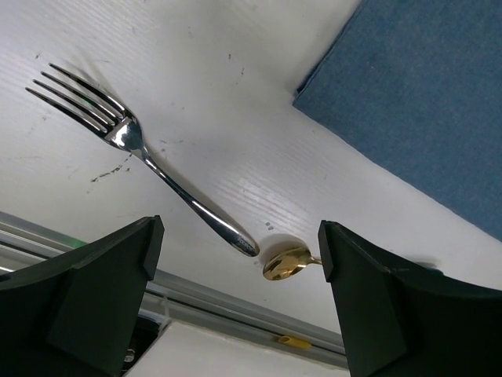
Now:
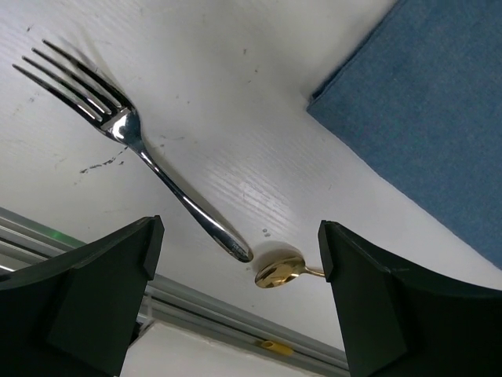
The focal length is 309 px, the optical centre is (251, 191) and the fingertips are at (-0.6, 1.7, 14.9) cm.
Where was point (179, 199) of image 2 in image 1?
[184, 199]
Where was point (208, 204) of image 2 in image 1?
[211, 202]
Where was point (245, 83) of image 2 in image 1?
[232, 85]
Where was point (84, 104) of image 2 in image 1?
[89, 118]
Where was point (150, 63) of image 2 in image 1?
[146, 75]
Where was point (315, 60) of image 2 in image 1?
[296, 57]
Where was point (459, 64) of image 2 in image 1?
[433, 47]
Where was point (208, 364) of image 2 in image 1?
[227, 361]
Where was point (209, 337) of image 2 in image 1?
[226, 334]
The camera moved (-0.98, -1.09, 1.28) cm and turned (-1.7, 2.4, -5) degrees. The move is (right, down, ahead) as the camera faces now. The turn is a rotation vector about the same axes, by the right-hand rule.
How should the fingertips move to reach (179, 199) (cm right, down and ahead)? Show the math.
In image 1: (184, 199)
Lens distortion: small
Corrected for the turn = (184, 199) rotated by (1.7, -2.4, 5) degrees = (170, 183)
Disparity in y = 183 − 199 = -16 px
Pixels from centre = 183 − 191 = -8 px
Depth = (focal length × move down − pixels from centre × move ahead) ÷ disparity = (309 × (-1.09) − (-8) × 1.28) ÷ (-16) = (-336.81 − (-10.24)) ÷ (-16) = -326.57 ÷ (-16) = 20.4 cm
Right of the camera = (x − centre x) × depth ÷ focal length = (179 − 251) × 20.4 ÷ 309 = -4.8 cm
Down from the camera = (y − centre y) × depth ÷ focal length = (199 − 191) × 20.4 ÷ 309 = 0.5 cm
From the fingertips = (right, down, depth) − fingertips = (-4.8, 0.5, 20.4) − (-0.6, 1.7, 14.9) = (-4.2, -1.2, 5.5) cm
Between the fingers? no
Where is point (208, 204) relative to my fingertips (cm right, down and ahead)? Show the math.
In image 1: (211, 202)
Lens distortion: small
Corrected for the turn = (211, 202) rotated by (1.7, -2.4, 5) degrees = (197, 189)
Disparity in y = 189 − 204 = -15 px
Pixels from centre = 189 − 191 = -2 px
Depth = (focal length × move down − pixels from centre × move ahead) ÷ disparity = (309 × (-1.09) − (-2) × 1.28) ÷ (-15) = (-336.81 − (-2.56)) ÷ (-15) = -334.25 ÷ (-15) = 22.3 cm
Right of the camera = (x − centre x) × depth ÷ focal length = (208 − 251) × 22.3 ÷ 309 = -3.1 cm
Down from the camera = (y − centre y) × depth ÷ focal length = (204 − 191) × 22.3 ÷ 309 = 0.9 cm
From the fingertips = (right, down, depth) − fingertips = (-3.1, 0.9, 22.3) − (-0.6, 1.7, 14.9) = (-2.5, -0.8, 7.4) cm
Between the fingers? no
